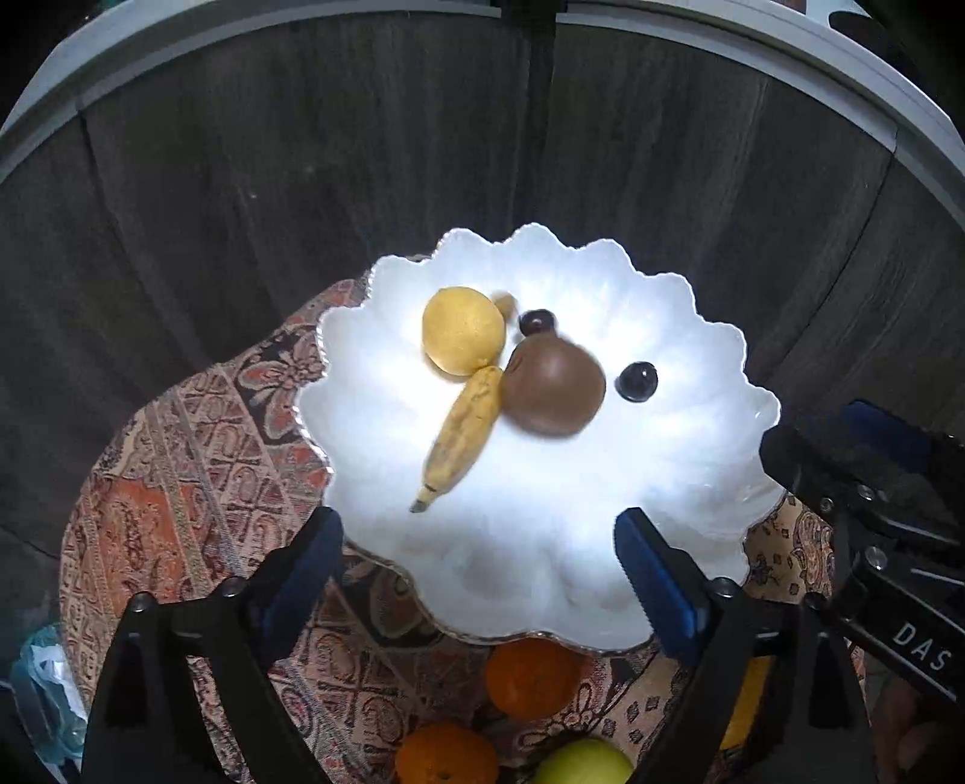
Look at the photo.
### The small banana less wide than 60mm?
yep

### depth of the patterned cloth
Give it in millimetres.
Estimated at 204mm.

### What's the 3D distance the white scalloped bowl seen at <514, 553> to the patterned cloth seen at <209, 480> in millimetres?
Approximately 208mm.

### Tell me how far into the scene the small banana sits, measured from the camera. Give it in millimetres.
Roughly 204mm.

